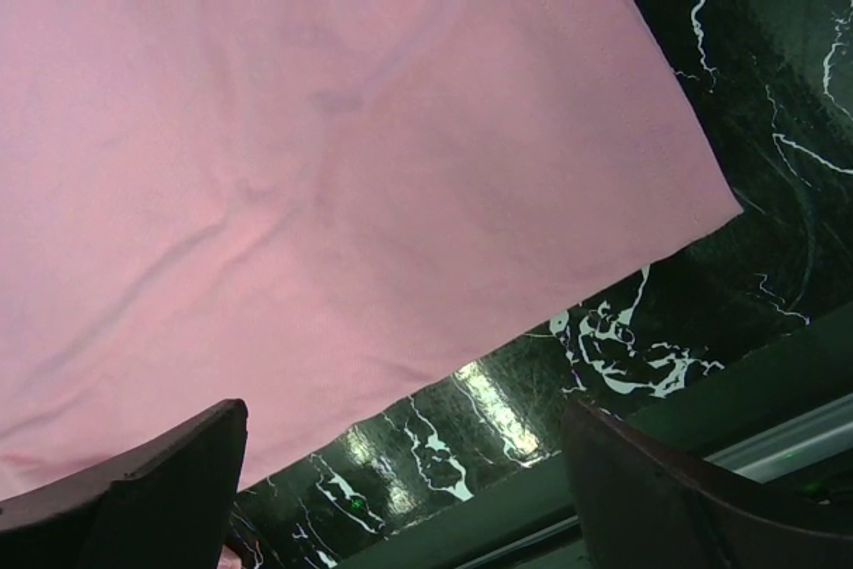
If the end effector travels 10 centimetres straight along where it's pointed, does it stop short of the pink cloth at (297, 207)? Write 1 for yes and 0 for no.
1

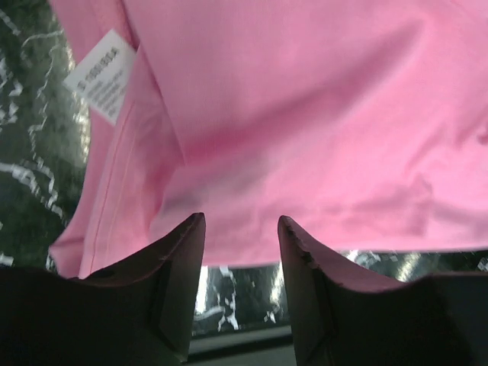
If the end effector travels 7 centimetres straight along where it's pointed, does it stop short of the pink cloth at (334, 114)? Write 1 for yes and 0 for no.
0

